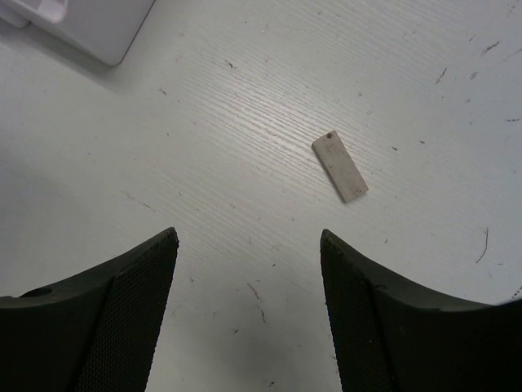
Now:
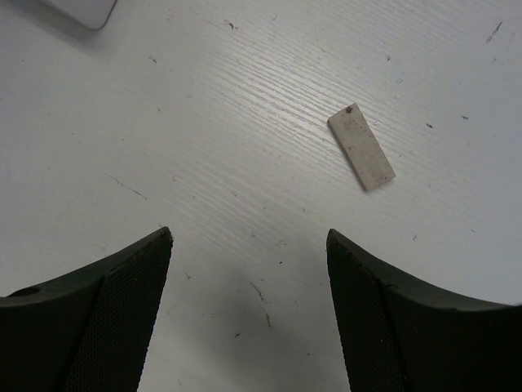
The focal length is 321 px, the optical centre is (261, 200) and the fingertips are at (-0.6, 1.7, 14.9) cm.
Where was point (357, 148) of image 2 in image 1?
[336, 167]
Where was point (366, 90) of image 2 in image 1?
[343, 119]
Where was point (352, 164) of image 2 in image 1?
[333, 180]
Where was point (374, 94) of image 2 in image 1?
[349, 122]
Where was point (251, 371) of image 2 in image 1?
[248, 364]
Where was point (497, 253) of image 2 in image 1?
[453, 253]
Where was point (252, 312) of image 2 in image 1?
[249, 310]
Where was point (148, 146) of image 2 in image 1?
[157, 165]
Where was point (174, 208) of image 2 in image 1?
[180, 219]
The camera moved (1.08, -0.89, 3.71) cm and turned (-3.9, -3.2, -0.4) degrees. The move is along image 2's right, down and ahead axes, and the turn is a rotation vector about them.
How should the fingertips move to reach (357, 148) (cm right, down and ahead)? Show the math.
Same point in image 1: (336, 167)
Lens distortion: small
Corrected for the turn = (336, 167) rotated by (3.9, 3.2, 0.4) degrees = (356, 145)
Parallax in y = 145 - 148 = -3 px, too small to triangulate
Estimated depth ≈ 20.4 cm
Right of the camera = (x - centre x) · depth / focal length = (357 - 261) · 20.4 / 321 = 6.1 cm
Down from the camera = (y - centre y) · depth / focal length = (148 - 200) · 20.4 / 321 = -3.3 cm
From the fingertips = (right, down, depth) - fingertips = (6.1, -3.3, 20.4) - (-0.6, 1.7, 14.9) = (6.7, -5.0, 5.5) cm
Would closing now pinch that exact spot? no
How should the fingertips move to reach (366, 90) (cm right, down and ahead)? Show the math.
Same point in image 1: (343, 119)
Lens distortion: small
Corrected for the turn = (343, 119) rotated by (3.9, 3.2, 0.4) degrees = (365, 94)
Parallax in y = 94 - 90 = 4 px, too small to triangulate
Estimated depth ≈ 21.2 cm
Right of the camera ≈ 7.0 cm
Down from the camera ≈ -7.4 cm
From the fingertips = (right, down, depth) - fingertips = (7.0, -7.4, 21.2) - (-0.6, 1.7, 14.9) = (7.6, -9.1, 6.3) cm
Would closing now pinch that exact spot? no
